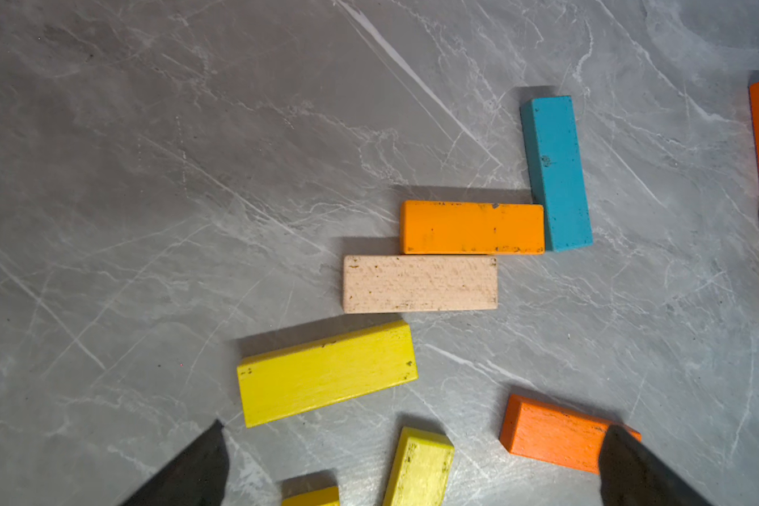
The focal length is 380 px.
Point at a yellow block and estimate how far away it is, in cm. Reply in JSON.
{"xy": [317, 374], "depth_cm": 19.4}
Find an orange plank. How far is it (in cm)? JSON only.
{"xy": [548, 433], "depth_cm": 22.4}
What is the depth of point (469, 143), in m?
0.236
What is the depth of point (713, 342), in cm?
27.4
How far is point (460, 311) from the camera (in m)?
0.229
